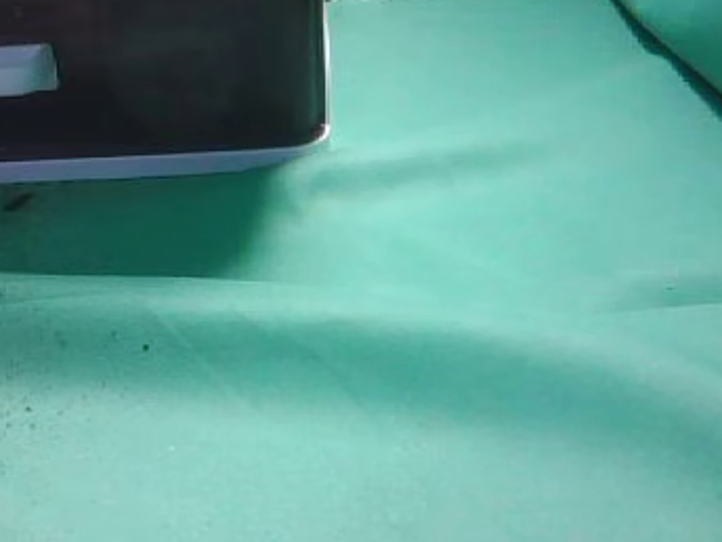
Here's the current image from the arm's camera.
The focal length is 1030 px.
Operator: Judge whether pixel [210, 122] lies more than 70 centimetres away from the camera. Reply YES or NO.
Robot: NO
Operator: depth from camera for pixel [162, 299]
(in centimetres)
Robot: 38.2
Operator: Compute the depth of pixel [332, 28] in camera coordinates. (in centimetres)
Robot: 58.0
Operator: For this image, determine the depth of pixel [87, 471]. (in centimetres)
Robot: 32.3
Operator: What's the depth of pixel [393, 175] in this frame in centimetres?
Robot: 45.8
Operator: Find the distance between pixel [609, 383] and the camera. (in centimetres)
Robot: 34.5
